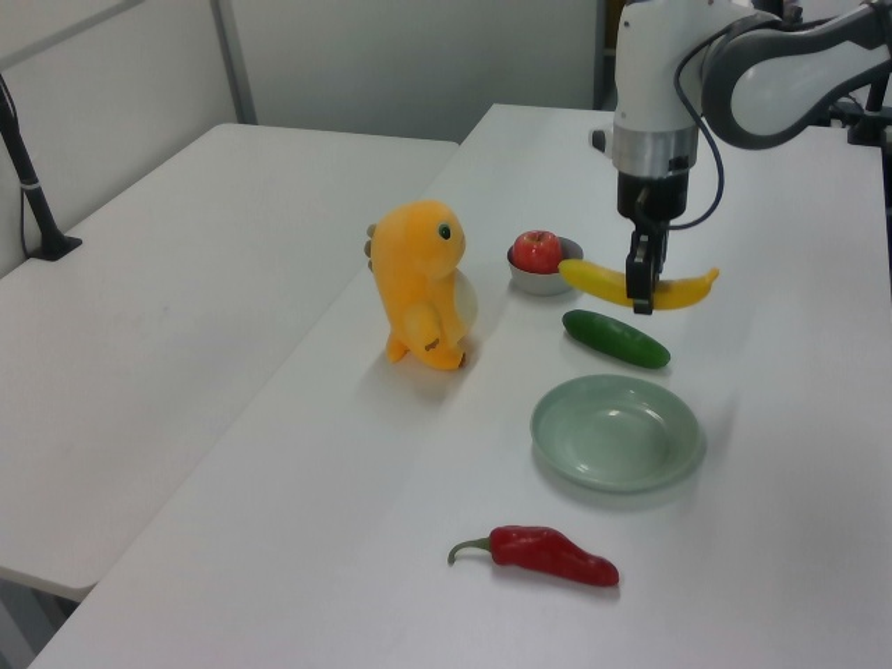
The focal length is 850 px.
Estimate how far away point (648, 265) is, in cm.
91.2
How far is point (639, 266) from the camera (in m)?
0.920
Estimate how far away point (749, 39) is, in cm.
75.9
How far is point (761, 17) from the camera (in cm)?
81.8
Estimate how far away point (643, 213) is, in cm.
91.4
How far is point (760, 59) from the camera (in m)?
0.734
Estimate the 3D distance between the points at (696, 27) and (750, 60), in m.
0.097
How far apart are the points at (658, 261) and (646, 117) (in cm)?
17.1
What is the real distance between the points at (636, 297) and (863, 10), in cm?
37.8
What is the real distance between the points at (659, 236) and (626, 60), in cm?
20.0
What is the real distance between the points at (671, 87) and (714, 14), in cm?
7.6
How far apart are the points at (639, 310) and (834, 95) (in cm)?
32.6
